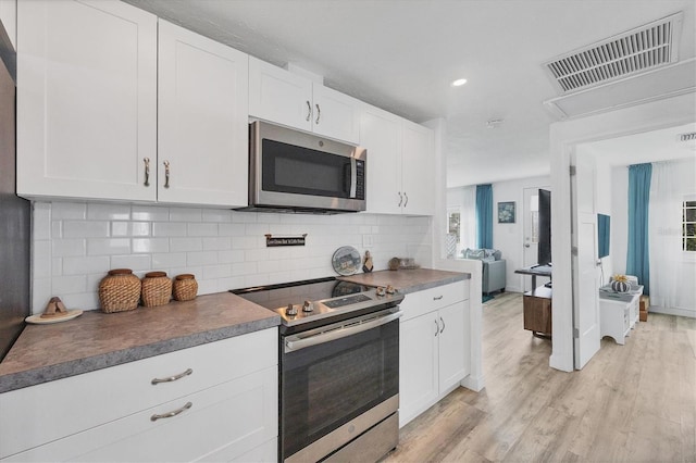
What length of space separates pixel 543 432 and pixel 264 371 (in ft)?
6.41

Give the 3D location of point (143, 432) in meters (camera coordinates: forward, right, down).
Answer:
(1.03, -0.69, 0.67)

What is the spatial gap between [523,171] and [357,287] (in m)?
5.09

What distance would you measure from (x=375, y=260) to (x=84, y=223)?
1984mm

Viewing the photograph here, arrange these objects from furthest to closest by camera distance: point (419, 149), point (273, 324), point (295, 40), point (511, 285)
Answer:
1. point (511, 285)
2. point (419, 149)
3. point (295, 40)
4. point (273, 324)

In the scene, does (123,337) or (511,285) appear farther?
(511,285)

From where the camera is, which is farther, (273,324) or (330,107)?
(330,107)

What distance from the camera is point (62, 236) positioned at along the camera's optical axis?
1.39 metres

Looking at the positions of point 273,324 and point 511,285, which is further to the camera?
point 511,285

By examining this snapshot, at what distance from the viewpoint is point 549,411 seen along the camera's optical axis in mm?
2285

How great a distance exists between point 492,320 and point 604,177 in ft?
9.34

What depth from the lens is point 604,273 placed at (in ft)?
15.4

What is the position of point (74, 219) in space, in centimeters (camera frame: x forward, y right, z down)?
(141, -126, -6)

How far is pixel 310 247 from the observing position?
2.29 m

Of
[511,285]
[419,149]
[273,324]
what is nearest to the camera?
[273,324]

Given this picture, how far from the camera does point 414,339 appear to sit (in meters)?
2.06

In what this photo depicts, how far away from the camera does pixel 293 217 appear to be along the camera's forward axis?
218 cm

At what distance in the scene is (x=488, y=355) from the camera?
10.8 feet

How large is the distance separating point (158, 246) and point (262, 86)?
1.03 m

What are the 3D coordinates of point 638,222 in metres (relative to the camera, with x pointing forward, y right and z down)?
(5.06, 4.78, -0.15)

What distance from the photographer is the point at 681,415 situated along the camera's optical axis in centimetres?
221

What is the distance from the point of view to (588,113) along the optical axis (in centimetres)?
278

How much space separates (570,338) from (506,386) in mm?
902
